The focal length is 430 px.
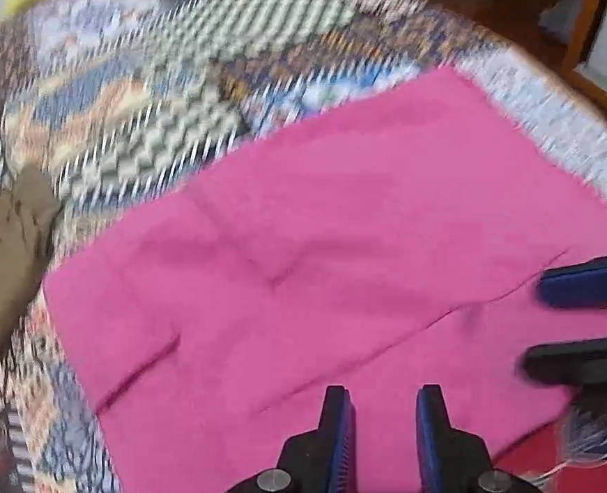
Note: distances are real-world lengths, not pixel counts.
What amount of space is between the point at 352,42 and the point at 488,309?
14.59 inches

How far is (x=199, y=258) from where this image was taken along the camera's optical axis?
0.192m

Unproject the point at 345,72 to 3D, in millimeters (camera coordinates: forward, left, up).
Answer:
(366, -32, 158)

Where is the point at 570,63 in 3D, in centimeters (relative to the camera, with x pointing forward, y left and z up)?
(116.5, -86.9, 66.1)

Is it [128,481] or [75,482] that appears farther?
[75,482]

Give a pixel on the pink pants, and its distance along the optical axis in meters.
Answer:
(327,275), 0.178 meters

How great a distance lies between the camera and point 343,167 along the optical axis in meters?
0.243

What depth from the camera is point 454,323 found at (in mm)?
152

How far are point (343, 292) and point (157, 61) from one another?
356mm

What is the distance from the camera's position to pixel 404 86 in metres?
0.322

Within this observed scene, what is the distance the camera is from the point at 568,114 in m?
0.323

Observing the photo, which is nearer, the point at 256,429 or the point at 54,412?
the point at 256,429

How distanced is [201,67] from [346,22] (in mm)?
179

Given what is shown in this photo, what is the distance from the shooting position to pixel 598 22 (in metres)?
0.997

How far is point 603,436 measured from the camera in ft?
0.368

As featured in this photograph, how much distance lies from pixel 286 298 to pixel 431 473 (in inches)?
4.09

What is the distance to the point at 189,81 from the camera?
373mm
